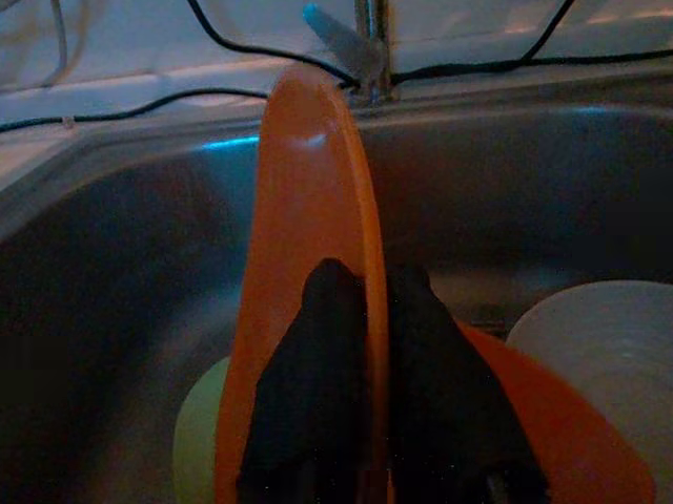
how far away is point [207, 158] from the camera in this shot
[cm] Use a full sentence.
From the lens, point [207, 158] is about 34 cm away.

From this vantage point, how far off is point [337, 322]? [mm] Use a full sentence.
In camera coordinates, point [337, 322] has a depth of 69 mm.

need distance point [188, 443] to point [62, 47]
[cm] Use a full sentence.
Measured in 3D, the distance from point [188, 443] to point [62, 47] is 37 cm.

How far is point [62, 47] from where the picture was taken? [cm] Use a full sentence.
Relative to the camera, point [62, 47] sits at a depth of 39 cm.

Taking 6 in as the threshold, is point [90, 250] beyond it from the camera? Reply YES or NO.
YES

